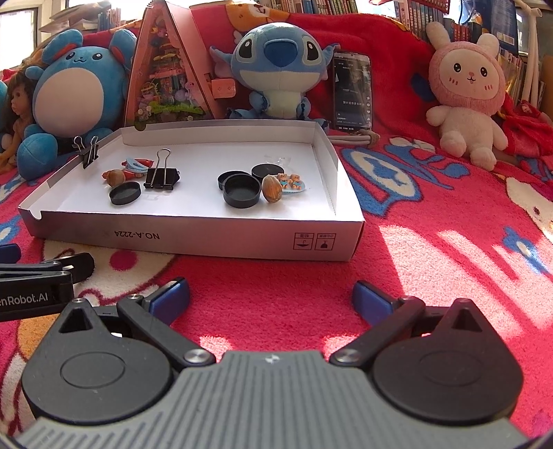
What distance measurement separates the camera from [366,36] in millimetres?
378

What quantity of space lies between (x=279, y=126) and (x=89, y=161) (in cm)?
26.1

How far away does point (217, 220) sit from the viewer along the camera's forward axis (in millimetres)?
152

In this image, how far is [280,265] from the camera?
0.169m

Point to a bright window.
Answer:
(16, 24)

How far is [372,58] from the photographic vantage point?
1.296 feet

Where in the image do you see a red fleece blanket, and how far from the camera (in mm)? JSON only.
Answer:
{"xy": [432, 241], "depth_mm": 186}

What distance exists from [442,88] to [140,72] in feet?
1.748

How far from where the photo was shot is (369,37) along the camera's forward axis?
0.376m

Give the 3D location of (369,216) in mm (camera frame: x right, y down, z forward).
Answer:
(85, -4, 218)

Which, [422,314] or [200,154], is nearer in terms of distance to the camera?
[422,314]

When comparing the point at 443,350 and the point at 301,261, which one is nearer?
the point at 443,350

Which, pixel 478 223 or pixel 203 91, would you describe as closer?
pixel 478 223

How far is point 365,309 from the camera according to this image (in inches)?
4.72

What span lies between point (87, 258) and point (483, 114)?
591 mm

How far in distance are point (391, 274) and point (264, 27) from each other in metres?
0.370

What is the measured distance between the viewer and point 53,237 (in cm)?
16.8

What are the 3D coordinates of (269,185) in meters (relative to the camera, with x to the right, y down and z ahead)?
(-0.004, -0.029, 0.217)

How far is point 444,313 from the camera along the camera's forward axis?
0.077 meters
